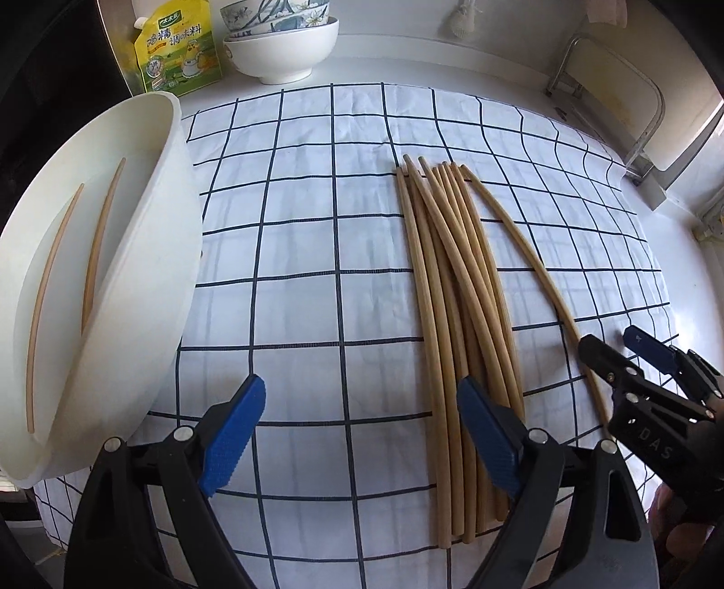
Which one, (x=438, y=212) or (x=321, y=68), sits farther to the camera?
(x=321, y=68)

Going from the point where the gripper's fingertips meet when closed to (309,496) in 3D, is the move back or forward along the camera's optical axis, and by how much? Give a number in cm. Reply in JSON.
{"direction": "back", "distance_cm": 2.3}

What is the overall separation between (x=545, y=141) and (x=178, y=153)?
31.5 centimetres

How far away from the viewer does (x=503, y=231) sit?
16.9 centimetres

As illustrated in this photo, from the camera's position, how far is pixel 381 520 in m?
0.10

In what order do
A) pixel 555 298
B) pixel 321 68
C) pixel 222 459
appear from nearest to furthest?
1. pixel 222 459
2. pixel 555 298
3. pixel 321 68

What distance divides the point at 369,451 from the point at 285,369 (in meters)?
0.06

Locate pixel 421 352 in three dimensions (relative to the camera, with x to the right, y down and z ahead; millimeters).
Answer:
(31, 24, 136)

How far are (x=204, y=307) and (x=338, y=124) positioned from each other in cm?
17.7

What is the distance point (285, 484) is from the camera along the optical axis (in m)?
0.11

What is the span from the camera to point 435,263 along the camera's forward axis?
0.495 feet

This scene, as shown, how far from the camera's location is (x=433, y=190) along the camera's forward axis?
0.17 m

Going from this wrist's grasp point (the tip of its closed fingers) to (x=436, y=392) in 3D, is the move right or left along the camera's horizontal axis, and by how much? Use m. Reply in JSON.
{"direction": "right", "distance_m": 0.037}

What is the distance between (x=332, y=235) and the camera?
0.16m

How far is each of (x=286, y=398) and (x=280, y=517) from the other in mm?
64

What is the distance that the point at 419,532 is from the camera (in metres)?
0.10

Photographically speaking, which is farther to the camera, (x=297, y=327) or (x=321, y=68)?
(x=321, y=68)

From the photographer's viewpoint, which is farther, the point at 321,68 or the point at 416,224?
the point at 321,68

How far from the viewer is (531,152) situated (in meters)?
0.21

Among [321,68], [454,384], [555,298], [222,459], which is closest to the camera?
[222,459]

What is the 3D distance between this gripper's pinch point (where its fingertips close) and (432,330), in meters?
0.04

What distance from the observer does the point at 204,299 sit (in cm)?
14.2

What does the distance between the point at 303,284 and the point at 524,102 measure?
403mm

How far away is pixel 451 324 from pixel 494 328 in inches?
0.92

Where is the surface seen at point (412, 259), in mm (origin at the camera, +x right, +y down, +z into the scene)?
(29, -25, 154)

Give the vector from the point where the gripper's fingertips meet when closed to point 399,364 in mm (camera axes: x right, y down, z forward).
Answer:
(19, -5, 3)

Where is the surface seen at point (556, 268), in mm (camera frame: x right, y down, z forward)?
(140, -25, 161)
